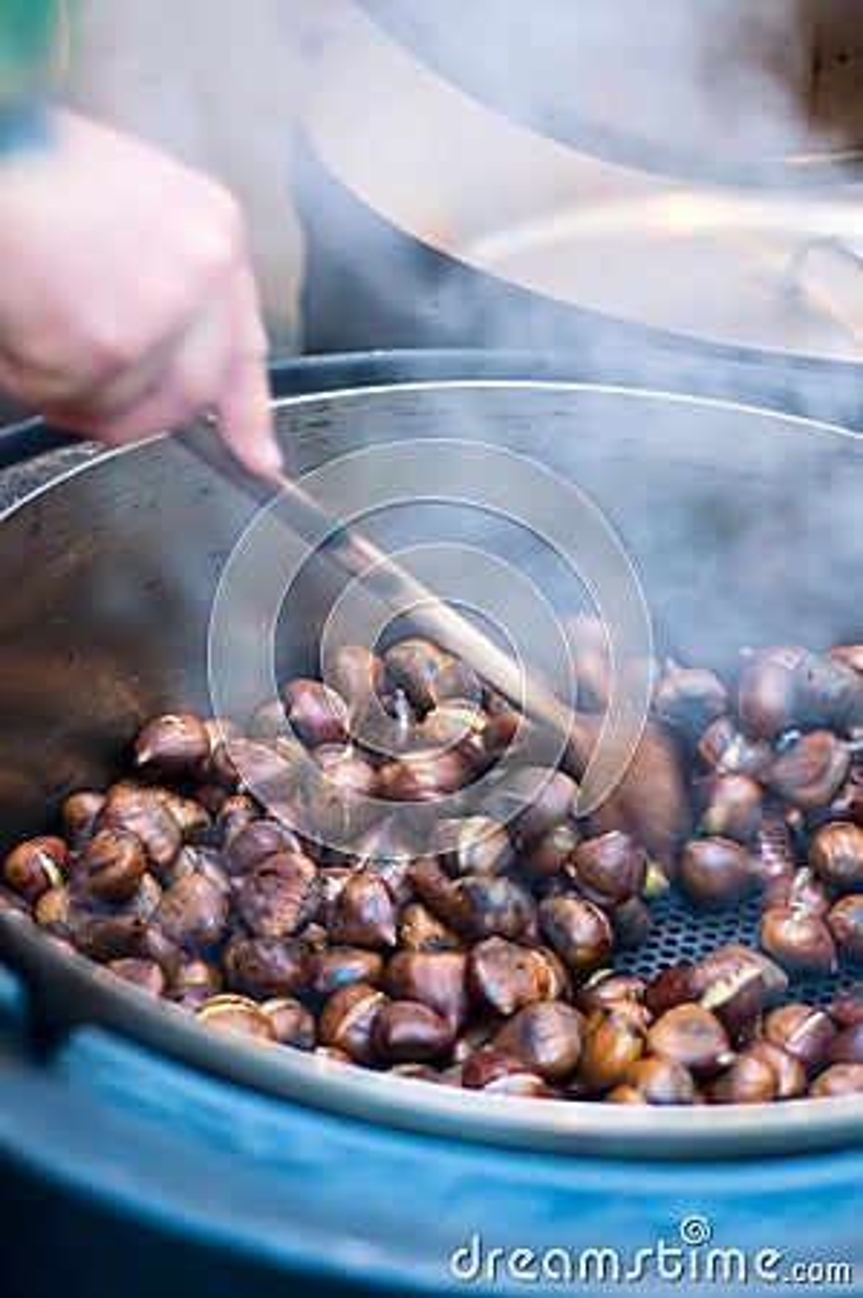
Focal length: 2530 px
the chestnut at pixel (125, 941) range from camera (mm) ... 774
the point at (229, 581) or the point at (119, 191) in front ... point at (119, 191)
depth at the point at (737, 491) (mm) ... 903
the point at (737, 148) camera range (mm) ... 1104
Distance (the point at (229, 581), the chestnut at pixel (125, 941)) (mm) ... 163
